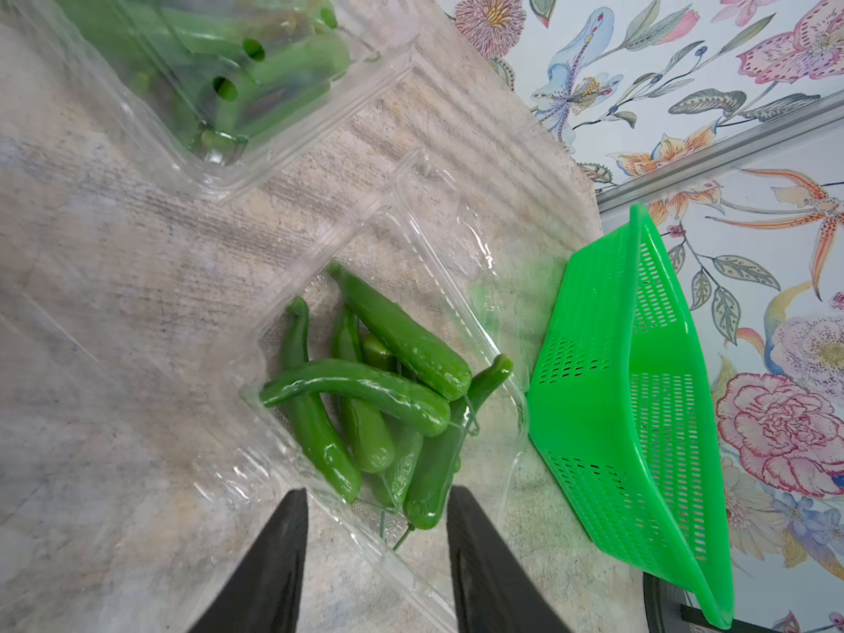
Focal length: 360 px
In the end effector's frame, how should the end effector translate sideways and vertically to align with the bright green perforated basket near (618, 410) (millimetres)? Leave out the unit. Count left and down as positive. [-166, 82]
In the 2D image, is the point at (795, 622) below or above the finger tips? below
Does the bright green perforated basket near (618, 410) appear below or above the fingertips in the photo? above
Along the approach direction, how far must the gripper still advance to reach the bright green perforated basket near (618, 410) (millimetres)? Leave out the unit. 128
